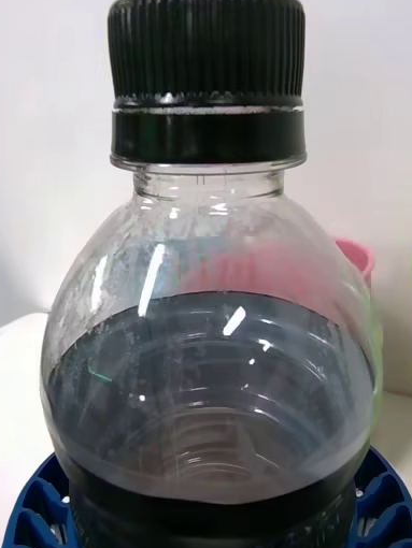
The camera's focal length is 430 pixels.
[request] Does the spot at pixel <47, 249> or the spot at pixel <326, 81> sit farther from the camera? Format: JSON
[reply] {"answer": "spot at pixel <47, 249>"}
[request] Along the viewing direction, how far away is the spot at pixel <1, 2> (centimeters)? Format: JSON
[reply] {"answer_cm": 68}
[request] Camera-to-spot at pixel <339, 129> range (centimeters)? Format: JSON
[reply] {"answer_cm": 43}
